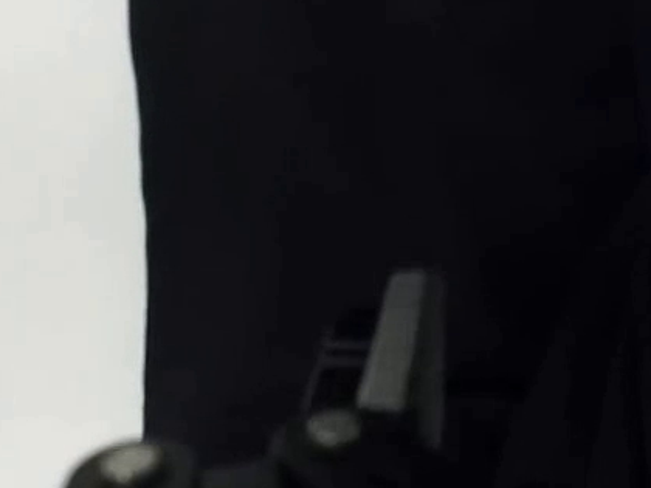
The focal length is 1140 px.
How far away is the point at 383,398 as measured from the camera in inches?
4.98

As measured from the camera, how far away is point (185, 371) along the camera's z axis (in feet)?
1.01

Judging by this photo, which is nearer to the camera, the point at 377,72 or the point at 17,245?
the point at 377,72

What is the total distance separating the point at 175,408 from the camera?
315 mm

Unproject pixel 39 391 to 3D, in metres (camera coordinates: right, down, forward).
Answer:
(-0.078, 0.041, 0.344)

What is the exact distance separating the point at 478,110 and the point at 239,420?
4.40 inches

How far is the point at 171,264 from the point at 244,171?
37 millimetres

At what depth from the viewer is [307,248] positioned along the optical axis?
0.898 feet

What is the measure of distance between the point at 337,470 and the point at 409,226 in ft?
0.48

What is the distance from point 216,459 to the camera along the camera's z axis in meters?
0.31

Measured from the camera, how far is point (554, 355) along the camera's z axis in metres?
0.25

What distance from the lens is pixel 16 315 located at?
337 mm

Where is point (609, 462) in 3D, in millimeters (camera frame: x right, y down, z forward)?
(63, 48, 247)

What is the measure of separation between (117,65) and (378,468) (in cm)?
19.6

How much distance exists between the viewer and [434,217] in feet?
0.83

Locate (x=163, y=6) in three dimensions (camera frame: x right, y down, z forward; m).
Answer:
(-0.036, -0.054, 0.265)

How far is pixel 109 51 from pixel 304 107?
0.06 metres

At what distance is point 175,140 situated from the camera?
0.918ft

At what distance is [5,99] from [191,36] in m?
0.07
